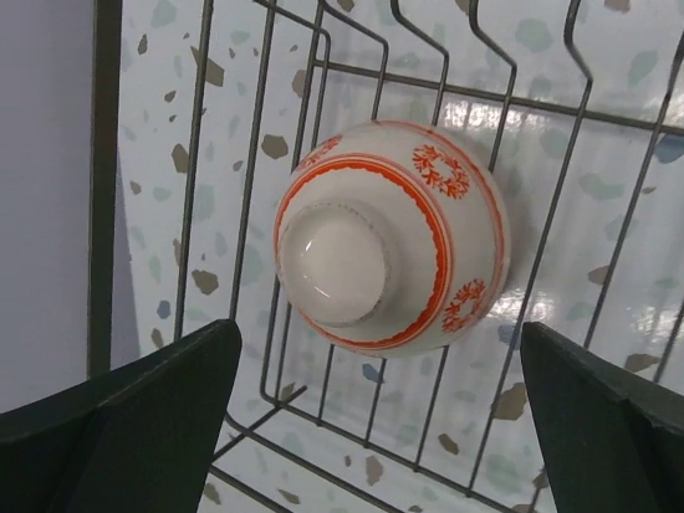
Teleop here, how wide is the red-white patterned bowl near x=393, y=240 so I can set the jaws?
Around 9.8 centimetres, I'd say.
